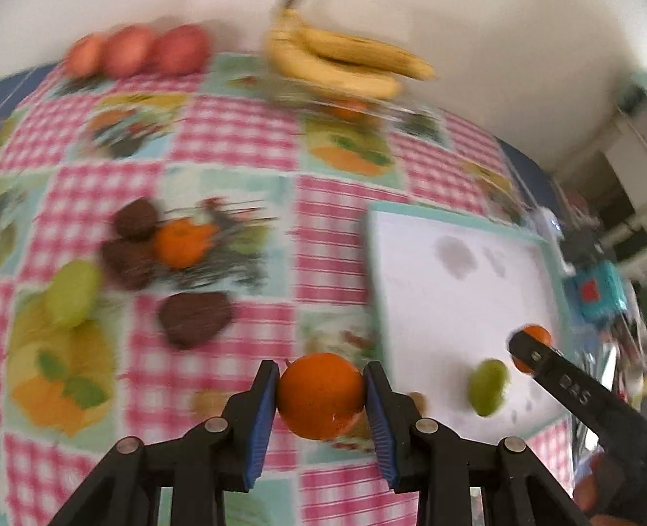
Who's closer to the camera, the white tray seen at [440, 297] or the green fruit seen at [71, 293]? green fruit
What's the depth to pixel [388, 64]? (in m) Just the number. 0.301
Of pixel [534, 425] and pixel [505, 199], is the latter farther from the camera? yes
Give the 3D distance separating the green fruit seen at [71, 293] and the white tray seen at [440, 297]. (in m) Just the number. 0.299
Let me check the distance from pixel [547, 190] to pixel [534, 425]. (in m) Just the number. 0.492
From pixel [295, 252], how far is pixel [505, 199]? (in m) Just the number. 0.344
